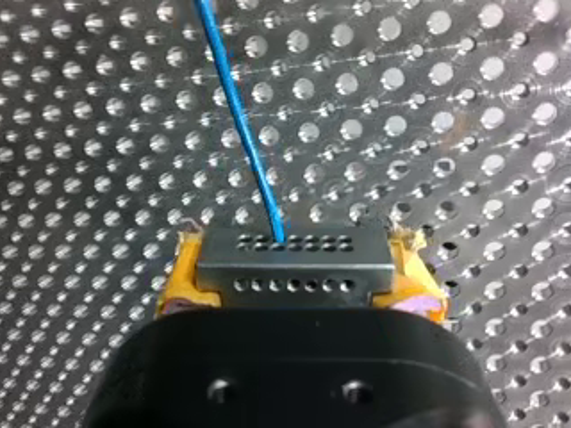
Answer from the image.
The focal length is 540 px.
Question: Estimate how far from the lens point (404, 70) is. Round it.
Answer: 0.23 m.

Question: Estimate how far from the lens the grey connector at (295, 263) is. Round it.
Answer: 0.11 m.

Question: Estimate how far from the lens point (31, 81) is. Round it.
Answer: 0.29 m.

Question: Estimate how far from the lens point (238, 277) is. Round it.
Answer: 0.12 m.

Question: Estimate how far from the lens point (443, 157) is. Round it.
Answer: 0.23 m.

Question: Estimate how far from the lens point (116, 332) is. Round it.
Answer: 0.33 m.

